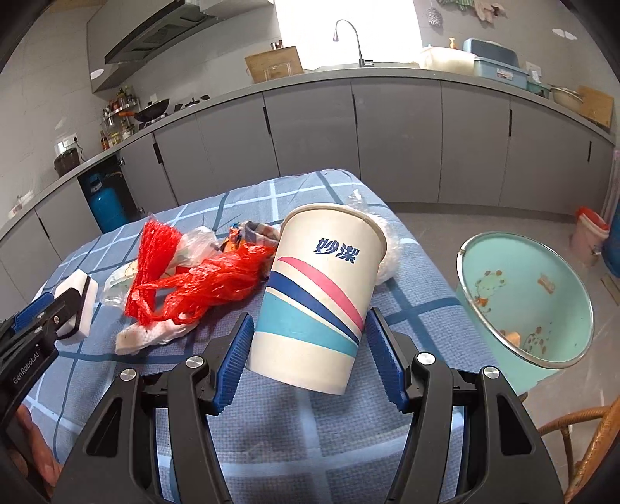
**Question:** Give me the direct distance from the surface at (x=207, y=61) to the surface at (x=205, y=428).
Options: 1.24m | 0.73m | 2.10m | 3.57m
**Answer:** 2.10m

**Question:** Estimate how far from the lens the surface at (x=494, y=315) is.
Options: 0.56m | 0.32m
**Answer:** 0.32m

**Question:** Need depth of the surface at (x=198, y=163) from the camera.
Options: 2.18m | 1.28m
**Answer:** 1.28m

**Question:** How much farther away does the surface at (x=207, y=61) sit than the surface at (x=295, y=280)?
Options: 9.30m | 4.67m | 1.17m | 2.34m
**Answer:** 1.17m

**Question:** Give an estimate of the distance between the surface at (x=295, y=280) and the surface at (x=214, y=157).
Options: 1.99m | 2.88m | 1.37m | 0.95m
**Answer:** 1.37m

